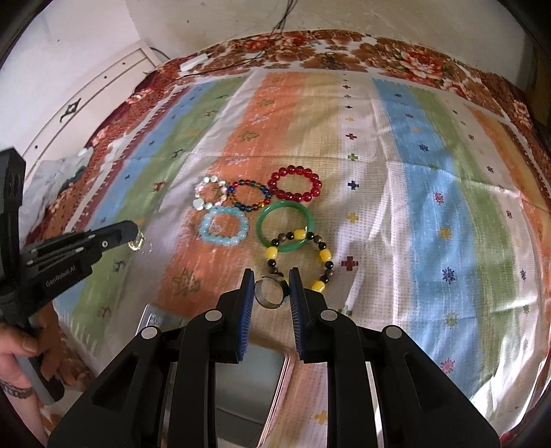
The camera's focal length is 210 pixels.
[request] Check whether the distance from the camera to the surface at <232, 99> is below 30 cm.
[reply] No
